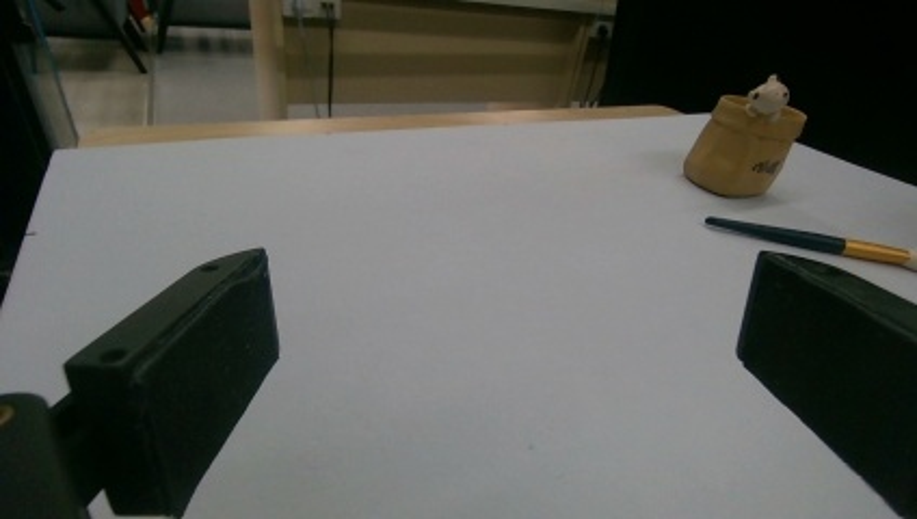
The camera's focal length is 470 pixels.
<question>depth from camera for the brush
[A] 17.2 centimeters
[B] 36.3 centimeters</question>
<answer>B</answer>
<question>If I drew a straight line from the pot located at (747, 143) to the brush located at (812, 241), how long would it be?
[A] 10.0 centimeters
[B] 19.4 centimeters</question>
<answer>A</answer>
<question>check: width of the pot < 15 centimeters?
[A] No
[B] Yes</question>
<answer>B</answer>
